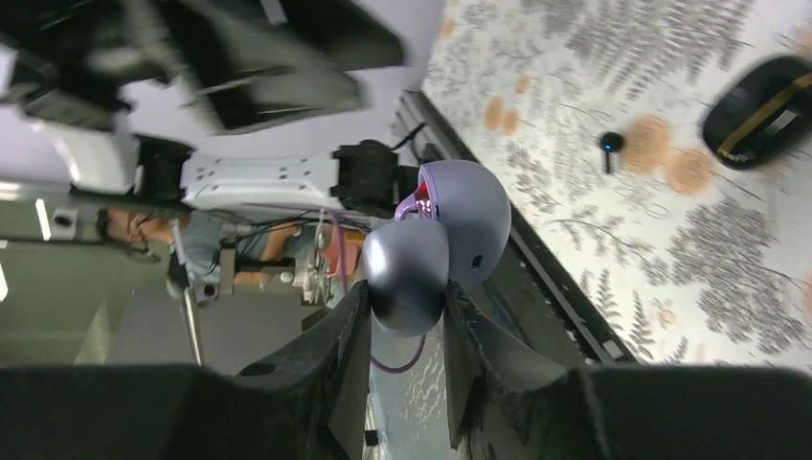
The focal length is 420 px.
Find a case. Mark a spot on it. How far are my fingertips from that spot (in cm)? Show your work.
Where the fingertips would meet: at (407, 285), depth ~ 14.9 cm
Case: at (431, 245), depth ~ 11.9 cm
Forward = object depth - fingertip depth = 11.9 - 14.9 = -3.0 cm
Right of the fingertips ~ 0.7 cm
Down from the fingertips ~ -1.5 cm
Distance = sqrt(forward**2 + right**2 + down**2) = sqrt((-3.0)**2 + 0.7**2 + (-1.5)**2) = 3.4 cm
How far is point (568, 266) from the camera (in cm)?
34.1
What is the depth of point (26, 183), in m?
0.727
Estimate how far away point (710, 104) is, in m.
0.243
